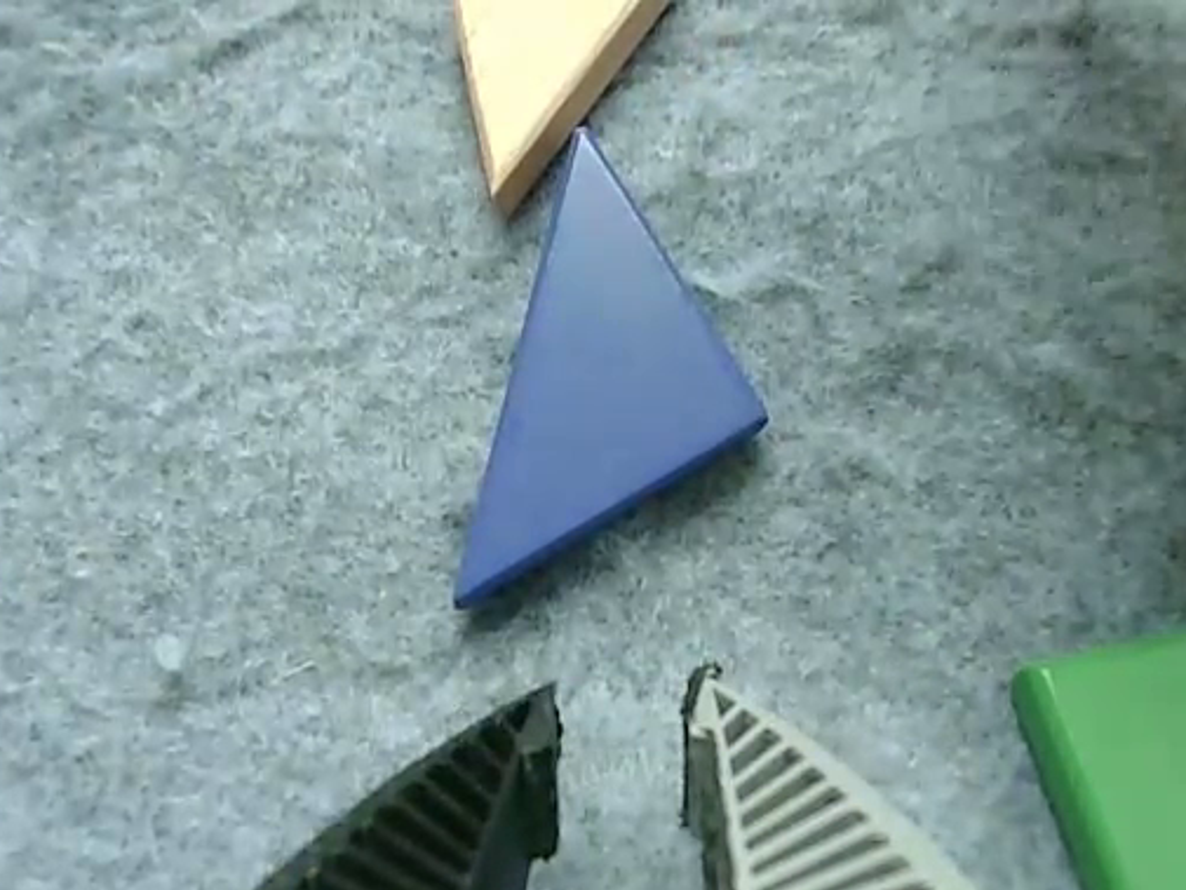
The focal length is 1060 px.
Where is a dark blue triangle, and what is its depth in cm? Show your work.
Position in the image: (628, 393)
Endpoints: (514, 366), (757, 430)
Apparent size = sqrt((757 - 514)^2 + (430 - 366)^2) = 251 px
True size ≈ 3.3 cm
Distance = focal length * true size / apparent size = 1060 * 3.3 / 251 = 13.9 cm
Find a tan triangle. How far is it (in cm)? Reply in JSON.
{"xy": [538, 57], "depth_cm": 14.4}
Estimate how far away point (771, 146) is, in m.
0.149
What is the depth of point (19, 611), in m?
0.147
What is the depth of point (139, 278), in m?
0.153
